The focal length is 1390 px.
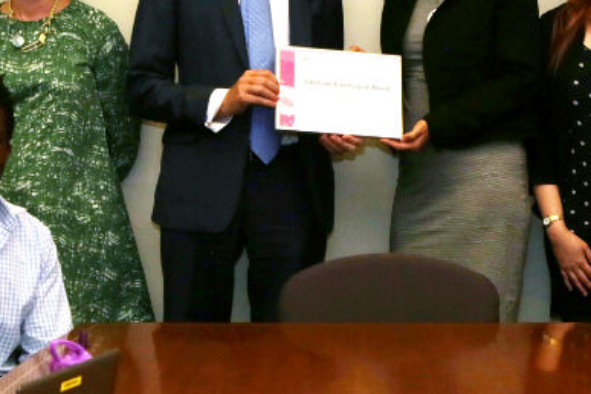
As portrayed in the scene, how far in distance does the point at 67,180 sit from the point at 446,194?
3.97 feet

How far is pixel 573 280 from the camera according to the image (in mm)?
4273

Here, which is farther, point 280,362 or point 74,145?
point 74,145

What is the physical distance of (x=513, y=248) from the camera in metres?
4.35

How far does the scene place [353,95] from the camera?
4254mm

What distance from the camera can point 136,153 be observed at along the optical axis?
16.3 ft

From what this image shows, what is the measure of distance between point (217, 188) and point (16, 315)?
1135 millimetres

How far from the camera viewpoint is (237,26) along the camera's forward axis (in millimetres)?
4430

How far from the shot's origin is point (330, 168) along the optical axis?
4.64 m

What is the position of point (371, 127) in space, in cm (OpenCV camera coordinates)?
(23, -21, 423)

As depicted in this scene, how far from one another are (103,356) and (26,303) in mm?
1352

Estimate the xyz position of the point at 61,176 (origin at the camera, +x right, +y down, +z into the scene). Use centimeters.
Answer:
(-74, -7, 446)

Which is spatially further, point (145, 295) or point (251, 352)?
point (145, 295)

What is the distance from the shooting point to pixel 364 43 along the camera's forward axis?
5079mm

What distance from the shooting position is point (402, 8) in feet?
14.9

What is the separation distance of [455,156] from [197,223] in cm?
84

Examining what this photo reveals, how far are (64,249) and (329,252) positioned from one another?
1099 millimetres

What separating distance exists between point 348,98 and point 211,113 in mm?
425

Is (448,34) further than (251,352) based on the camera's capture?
Yes

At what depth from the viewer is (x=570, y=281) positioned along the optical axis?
4.29 m

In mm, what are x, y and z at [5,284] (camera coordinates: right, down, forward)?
(-689, 208, 3350)
